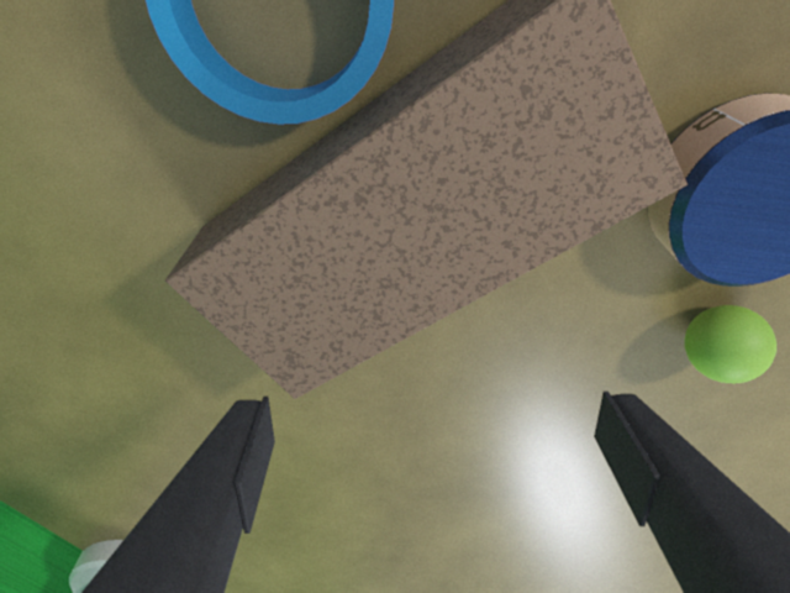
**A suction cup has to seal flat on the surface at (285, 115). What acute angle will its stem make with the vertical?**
0 deg

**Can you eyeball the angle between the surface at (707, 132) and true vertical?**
0 deg

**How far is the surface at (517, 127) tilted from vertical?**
90 deg

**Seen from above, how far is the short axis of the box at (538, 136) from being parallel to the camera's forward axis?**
35 deg

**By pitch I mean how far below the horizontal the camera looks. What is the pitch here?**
57 deg

